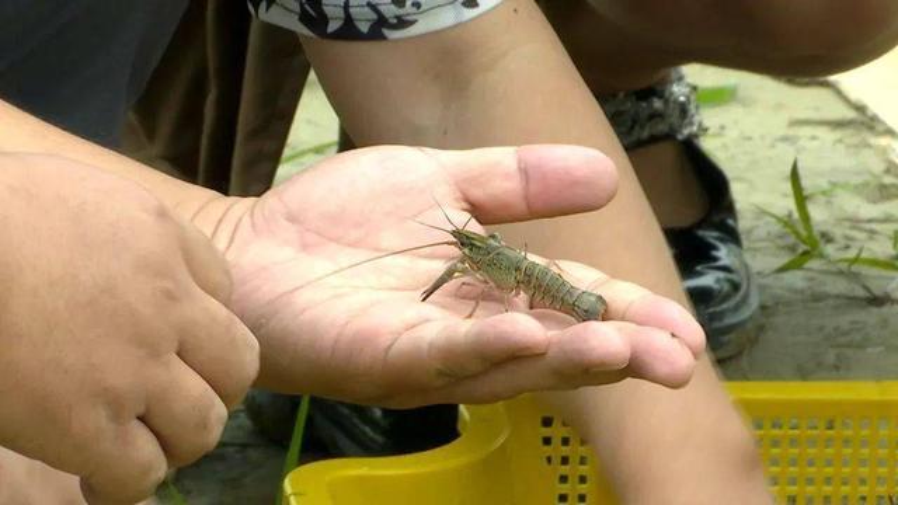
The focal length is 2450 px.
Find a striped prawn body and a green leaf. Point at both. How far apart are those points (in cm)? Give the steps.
Striped prawn body: pixel (517, 275), depth ≈ 85.4 cm
Green leaf: pixel (803, 206), depth ≈ 132.4 cm
Offset in the image plane ≈ 17.1 cm
Depth offset = 132.4 − 85.4 = 47.0 cm
Distance = √(offset in the image plane² + depth offset²) = √(17.1² + 47.0²) = 50.0 cm
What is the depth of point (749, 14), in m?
1.120
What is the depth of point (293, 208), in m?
0.848
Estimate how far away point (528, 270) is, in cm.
84.7
